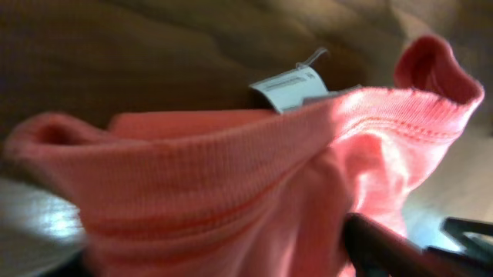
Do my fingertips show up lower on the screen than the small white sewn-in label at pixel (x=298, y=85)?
Yes.
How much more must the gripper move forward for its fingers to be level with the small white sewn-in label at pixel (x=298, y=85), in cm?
Approximately 4.0 cm.
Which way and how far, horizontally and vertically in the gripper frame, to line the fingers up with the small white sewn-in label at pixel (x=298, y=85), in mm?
Right: 23 mm and up: 45 mm.
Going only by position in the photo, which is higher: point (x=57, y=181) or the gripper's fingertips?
Point (x=57, y=181).
